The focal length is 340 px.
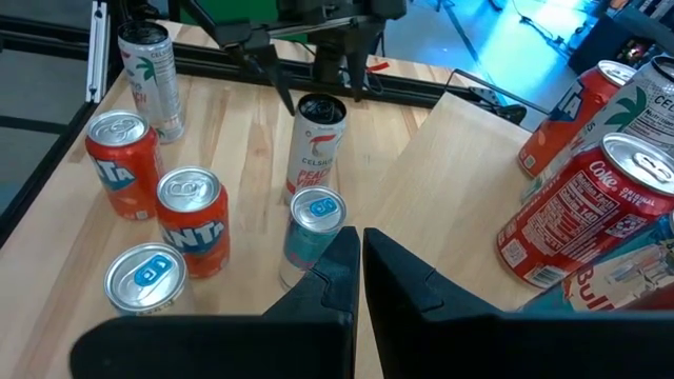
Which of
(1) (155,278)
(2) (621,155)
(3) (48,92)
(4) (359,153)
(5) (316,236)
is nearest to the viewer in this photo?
(2) (621,155)

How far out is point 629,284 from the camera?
6.52 inches

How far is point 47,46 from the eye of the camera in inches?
22.99

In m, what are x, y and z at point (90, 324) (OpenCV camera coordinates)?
(-0.237, 0.135, 0.327)

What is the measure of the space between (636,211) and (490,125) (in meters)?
0.254

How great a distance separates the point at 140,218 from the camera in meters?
0.402

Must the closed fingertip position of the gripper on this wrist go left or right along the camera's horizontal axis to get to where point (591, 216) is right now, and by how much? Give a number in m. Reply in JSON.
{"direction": "right", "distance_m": 0.153}

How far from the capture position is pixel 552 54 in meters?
3.375

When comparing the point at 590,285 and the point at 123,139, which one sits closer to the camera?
the point at 590,285

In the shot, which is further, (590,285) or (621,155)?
(621,155)

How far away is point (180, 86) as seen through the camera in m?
0.597

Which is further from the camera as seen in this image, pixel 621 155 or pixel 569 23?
pixel 569 23

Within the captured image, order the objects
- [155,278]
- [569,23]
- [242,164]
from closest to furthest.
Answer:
[155,278] < [242,164] < [569,23]

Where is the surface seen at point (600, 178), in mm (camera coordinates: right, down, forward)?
(164, -5, 208)

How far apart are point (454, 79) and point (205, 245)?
704 mm

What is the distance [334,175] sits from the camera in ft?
1.726

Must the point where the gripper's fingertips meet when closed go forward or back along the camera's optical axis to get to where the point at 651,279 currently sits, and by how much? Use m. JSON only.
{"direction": "forward", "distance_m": 0.049}

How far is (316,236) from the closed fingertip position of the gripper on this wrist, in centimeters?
19.2

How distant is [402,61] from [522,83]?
246.2cm

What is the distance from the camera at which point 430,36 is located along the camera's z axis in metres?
3.054

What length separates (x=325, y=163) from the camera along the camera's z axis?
40.0 cm

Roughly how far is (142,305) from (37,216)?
0.886 feet

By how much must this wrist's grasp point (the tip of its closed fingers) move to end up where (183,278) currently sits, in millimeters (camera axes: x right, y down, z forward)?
(-120, 48, 136)

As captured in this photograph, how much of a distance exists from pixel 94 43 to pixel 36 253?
34.1 cm

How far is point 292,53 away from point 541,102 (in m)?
2.577

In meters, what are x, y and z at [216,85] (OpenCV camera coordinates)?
(-0.215, -0.182, 0.616)

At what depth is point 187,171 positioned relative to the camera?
12.73 inches
